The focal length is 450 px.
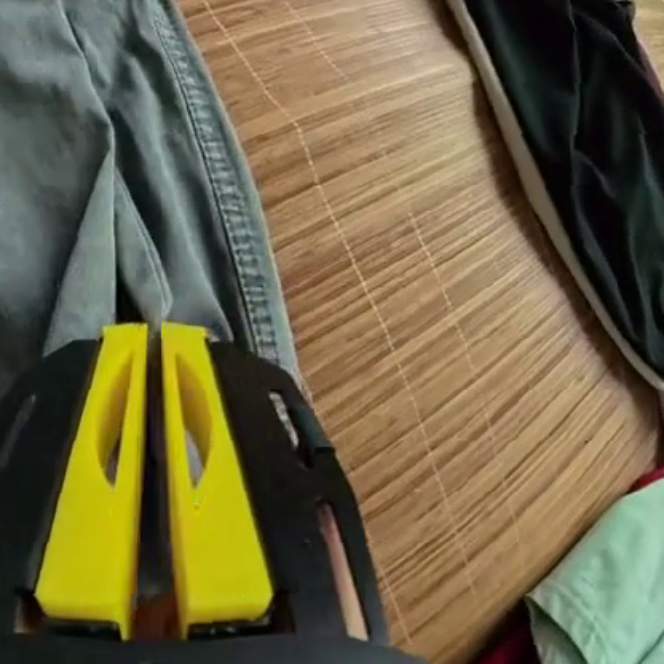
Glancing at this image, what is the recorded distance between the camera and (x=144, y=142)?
189 millimetres

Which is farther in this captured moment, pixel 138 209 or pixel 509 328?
pixel 509 328

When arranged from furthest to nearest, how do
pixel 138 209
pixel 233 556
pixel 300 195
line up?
pixel 300 195 → pixel 138 209 → pixel 233 556

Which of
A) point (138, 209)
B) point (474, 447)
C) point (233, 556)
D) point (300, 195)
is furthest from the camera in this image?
point (474, 447)

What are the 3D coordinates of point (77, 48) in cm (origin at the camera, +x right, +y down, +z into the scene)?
(-11.0, -14.2, 16.6)

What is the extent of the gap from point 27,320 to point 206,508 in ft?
0.476

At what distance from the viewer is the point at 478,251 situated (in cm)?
32.2

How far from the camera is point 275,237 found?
247 millimetres

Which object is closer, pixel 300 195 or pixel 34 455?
pixel 34 455

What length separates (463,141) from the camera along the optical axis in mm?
321

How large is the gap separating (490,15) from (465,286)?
0.226 meters

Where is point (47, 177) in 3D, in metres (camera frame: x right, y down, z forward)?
(-0.122, -0.073, 0.164)

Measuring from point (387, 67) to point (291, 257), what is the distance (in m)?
0.162

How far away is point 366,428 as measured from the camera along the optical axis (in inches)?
10.84

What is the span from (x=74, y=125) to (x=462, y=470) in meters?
0.319

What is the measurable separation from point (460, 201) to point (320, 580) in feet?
0.976

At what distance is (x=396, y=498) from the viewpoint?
288 mm

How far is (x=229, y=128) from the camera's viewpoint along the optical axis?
8.70 inches

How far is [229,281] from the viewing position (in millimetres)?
211

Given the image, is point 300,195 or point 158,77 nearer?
point 158,77

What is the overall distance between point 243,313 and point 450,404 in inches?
6.59

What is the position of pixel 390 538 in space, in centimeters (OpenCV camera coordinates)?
(4.6, 13.4, 28.6)

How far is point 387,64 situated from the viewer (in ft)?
0.958
